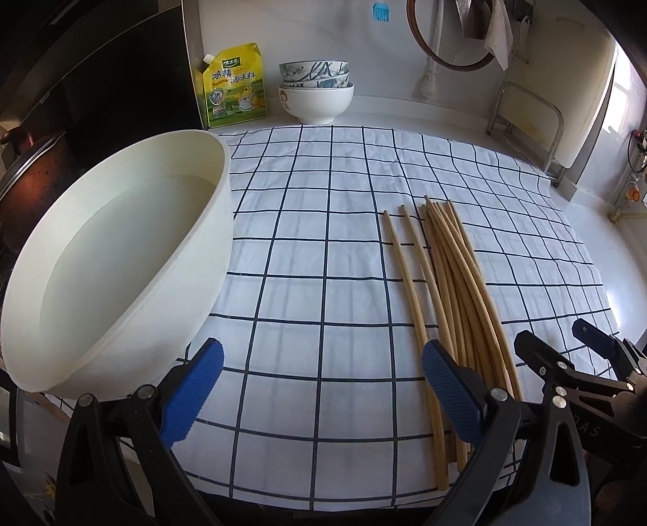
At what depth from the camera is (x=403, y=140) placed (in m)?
0.325

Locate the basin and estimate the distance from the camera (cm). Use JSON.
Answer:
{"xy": [121, 259], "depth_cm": 17.2}

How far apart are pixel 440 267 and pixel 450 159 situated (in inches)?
9.08

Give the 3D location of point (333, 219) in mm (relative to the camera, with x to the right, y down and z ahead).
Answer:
(10, -49, 231)

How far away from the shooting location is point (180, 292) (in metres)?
0.111

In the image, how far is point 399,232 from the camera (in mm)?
220

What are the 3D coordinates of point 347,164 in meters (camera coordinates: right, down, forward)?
(0.031, -0.137, 0.294)

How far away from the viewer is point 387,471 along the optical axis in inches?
4.16

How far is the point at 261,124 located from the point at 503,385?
515mm

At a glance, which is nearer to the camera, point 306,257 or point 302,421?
point 302,421

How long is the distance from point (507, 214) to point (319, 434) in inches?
12.63

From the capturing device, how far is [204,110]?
380mm

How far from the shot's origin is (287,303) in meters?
0.177

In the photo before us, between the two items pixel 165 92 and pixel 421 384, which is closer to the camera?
pixel 421 384

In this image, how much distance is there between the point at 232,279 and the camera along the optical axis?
0.620 ft

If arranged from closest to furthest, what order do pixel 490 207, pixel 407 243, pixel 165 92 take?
1. pixel 407 243
2. pixel 490 207
3. pixel 165 92

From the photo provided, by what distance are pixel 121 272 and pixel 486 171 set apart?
0.490 m

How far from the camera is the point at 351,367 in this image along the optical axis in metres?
0.149
